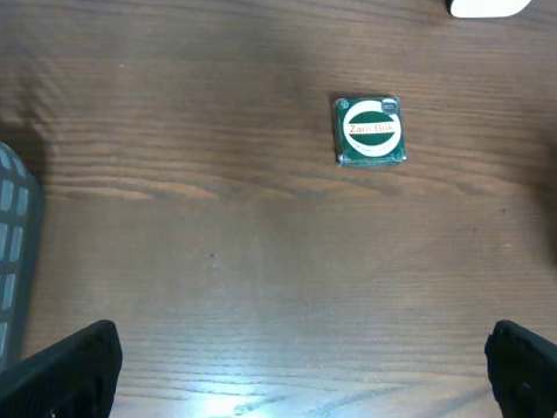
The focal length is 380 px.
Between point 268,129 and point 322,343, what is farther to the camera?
point 268,129

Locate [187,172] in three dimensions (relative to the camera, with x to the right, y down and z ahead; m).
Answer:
(-0.086, -0.035, 0.370)

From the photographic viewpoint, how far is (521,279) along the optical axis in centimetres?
36.5

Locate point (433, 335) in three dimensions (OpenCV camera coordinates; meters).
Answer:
(0.149, 0.121, 0.354)

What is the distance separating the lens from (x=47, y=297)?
0.349 m

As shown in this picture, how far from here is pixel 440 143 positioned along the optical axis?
15.14 inches

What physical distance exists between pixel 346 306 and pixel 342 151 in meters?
0.146

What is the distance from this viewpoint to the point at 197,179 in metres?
0.369

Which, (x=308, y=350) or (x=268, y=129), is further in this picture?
(x=268, y=129)

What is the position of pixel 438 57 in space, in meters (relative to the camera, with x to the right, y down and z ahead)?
(0.173, -0.164, 0.401)

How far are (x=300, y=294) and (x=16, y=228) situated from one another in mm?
241

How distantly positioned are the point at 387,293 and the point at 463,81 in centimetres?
24.2

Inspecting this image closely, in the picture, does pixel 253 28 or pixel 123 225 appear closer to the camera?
pixel 123 225

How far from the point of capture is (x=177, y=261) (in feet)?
1.170

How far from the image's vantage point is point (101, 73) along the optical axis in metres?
0.383

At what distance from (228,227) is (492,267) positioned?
0.263 meters

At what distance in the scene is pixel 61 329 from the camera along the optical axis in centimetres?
34.5

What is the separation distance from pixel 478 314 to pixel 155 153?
0.350 m

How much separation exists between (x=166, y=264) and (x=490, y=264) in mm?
315

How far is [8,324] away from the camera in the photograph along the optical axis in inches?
12.32

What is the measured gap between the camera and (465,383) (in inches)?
13.69
